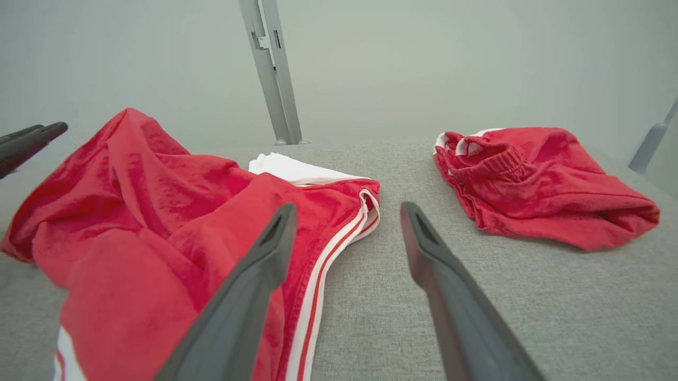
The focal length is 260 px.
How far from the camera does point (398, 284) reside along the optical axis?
18.8 centimetres

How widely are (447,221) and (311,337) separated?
5.87 inches

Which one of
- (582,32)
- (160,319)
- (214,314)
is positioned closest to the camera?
(214,314)

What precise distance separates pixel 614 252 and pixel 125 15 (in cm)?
91.4

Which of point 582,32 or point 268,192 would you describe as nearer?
point 268,192

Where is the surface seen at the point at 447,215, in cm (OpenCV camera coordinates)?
(10.0, 2.3, 24.0)

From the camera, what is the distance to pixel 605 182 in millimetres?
208

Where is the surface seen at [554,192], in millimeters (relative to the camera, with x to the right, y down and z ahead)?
(174, 2, 206)

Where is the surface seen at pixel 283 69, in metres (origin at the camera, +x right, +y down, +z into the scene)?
(-0.129, -0.285, 0.613)

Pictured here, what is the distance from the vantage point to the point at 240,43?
1.948ft

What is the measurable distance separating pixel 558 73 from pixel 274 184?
69.2 centimetres

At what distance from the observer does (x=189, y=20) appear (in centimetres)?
57.1

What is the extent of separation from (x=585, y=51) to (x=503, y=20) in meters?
0.202

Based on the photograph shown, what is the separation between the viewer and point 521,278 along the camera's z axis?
0.183 metres

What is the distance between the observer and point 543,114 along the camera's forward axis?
623 millimetres

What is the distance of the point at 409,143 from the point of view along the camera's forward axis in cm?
39.1

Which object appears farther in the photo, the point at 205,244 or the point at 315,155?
the point at 315,155

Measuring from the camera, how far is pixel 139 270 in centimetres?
15.1

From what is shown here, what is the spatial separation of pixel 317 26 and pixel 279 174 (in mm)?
415

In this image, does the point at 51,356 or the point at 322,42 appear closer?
the point at 51,356

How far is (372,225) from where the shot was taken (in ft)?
0.730

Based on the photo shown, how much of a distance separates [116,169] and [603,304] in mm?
390

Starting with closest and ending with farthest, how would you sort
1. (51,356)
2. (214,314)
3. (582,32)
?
(214,314) < (51,356) < (582,32)
